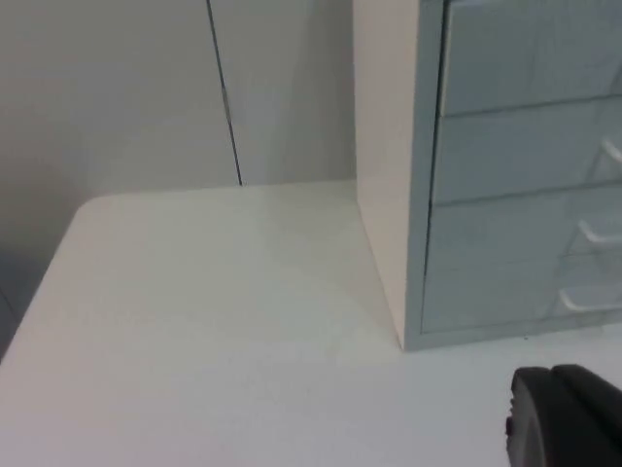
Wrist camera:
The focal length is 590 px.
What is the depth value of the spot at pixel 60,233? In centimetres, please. Around 85.2 cm
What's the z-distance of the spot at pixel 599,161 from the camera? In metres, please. Around 0.449 m
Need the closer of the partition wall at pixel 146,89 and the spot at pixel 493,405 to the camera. The spot at pixel 493,405
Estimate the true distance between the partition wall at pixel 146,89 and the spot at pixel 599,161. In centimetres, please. Around 51.8 cm
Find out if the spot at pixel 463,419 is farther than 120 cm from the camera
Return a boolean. False
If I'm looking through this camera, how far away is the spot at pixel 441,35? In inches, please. Around 14.7 in
